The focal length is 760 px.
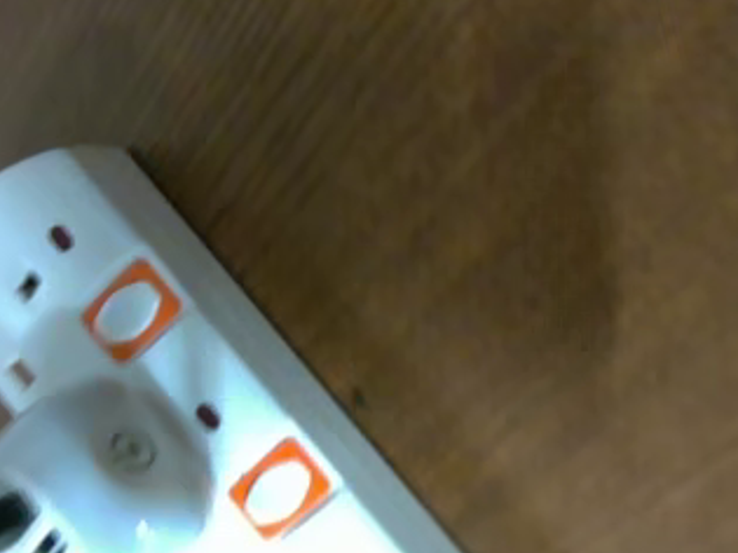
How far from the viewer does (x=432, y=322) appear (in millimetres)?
178

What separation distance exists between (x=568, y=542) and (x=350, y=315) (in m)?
0.076

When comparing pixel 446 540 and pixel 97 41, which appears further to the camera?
pixel 97 41

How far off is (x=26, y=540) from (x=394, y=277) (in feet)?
0.310

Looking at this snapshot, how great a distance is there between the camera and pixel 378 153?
17.8cm

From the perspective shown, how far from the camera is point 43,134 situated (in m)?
0.229

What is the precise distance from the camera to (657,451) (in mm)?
157

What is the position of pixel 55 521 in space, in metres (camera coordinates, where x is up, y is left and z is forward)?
(-0.050, 0.062, 0.162)

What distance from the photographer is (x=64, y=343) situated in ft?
0.656

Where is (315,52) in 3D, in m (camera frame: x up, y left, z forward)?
(0.051, 0.011, 0.181)

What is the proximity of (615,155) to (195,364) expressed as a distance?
10.5 centimetres

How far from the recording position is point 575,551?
17.0cm

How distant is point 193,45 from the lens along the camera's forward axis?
0.650ft

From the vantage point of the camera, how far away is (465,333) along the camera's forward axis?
6.87 inches

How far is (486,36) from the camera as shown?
160 millimetres

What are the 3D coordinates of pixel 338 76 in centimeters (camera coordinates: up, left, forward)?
(4.5, 0.6, 18.0)

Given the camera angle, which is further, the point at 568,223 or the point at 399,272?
the point at 399,272

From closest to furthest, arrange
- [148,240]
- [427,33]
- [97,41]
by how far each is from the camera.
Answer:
[427,33], [148,240], [97,41]

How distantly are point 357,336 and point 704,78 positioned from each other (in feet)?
0.323

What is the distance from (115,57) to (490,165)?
0.105m

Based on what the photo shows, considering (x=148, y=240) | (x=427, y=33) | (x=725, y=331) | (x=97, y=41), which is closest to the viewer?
(x=725, y=331)

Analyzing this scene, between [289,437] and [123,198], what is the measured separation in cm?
7.0

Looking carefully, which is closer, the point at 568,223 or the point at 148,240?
the point at 568,223
